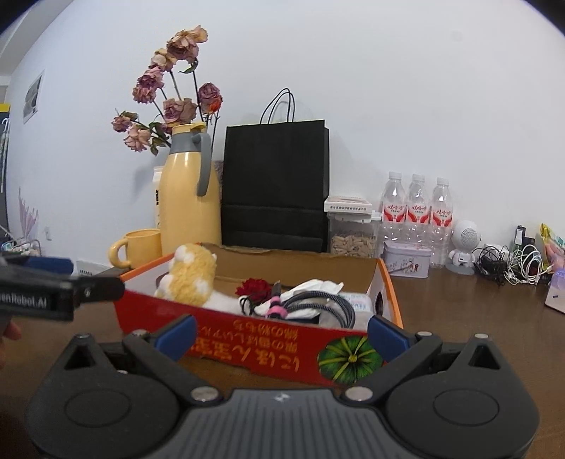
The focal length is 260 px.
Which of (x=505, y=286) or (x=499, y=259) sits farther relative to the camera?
(x=499, y=259)

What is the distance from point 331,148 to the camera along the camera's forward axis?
2.082ft

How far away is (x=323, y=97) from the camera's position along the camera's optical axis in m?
0.601

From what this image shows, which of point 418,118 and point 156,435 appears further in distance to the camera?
point 418,118

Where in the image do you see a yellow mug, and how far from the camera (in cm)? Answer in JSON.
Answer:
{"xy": [140, 247], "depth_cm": 52.4}

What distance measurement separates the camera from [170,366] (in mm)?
66

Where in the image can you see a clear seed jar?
[351,236]

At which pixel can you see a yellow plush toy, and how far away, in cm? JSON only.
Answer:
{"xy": [189, 275], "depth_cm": 26.9}

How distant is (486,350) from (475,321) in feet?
1.168

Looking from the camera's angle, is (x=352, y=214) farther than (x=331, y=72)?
No

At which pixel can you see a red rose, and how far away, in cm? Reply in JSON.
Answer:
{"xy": [253, 287], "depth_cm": 38.1}

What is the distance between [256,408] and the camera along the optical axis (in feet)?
0.165

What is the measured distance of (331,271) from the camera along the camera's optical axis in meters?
0.431

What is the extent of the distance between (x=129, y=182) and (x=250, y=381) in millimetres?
915

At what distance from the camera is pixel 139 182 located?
83.0 centimetres

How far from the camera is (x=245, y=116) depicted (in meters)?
0.670

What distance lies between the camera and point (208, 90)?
1.626 feet

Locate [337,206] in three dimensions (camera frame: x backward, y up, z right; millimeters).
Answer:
(-512, 96, 108)

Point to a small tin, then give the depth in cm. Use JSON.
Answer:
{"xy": [406, 263], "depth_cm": 52.0}

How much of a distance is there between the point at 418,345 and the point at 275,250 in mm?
375

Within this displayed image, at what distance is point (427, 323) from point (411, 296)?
10.3 centimetres

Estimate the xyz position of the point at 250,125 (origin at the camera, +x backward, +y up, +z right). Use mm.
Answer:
(-577, 311, -80)

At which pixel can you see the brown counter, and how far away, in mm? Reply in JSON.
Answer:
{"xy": [477, 318], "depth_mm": 335}
